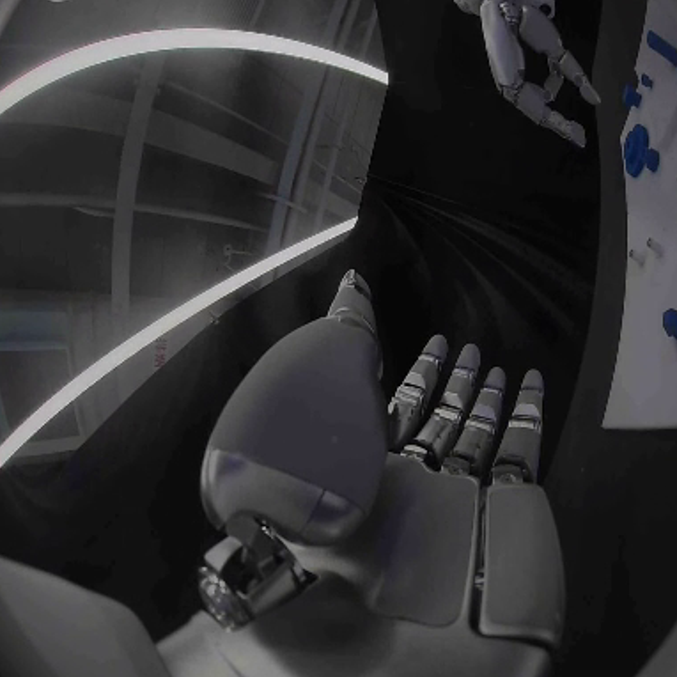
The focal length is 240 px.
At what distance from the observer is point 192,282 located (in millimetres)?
2472

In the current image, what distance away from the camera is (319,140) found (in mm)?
2946

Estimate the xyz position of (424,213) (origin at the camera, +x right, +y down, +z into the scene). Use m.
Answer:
(0.494, -0.573, 1.268)

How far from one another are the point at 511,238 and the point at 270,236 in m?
2.746

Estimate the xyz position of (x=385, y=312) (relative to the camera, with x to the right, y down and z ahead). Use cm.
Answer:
(19.1, -8.3, 97.4)

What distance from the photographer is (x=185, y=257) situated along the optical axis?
2266mm

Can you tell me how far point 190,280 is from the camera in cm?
244.3

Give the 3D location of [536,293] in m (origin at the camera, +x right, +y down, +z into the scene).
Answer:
(0.855, -0.140, 0.832)

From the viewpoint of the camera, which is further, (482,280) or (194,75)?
(194,75)

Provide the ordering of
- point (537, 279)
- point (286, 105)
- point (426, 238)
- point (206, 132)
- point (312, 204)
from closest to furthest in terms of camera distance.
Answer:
point (537, 279) → point (426, 238) → point (206, 132) → point (286, 105) → point (312, 204)

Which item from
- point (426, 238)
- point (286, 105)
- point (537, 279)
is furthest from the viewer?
point (286, 105)

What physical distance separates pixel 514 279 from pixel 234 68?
2.717 metres

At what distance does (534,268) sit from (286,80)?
2.940 m

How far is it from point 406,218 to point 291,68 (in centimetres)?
237.4

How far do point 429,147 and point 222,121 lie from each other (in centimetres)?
194.2

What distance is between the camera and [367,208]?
1412 mm

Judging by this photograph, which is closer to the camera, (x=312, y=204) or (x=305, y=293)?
(x=305, y=293)

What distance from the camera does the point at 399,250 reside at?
3.768 feet

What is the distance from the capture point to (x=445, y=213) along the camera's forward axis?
4.026 feet

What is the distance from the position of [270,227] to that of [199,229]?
946 mm

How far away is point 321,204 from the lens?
3.487m

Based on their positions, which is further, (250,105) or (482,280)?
(250,105)

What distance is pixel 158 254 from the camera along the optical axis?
1.979 meters
